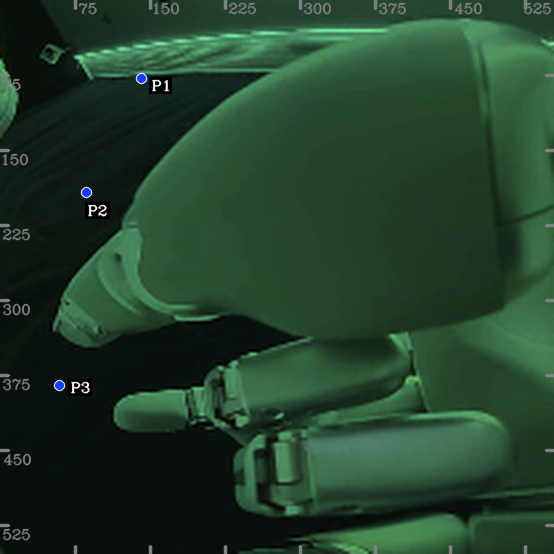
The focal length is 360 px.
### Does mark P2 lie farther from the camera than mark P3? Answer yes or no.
yes

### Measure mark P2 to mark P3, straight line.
I get 74.2 centimetres.

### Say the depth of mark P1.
Close to 217.3 centimetres.

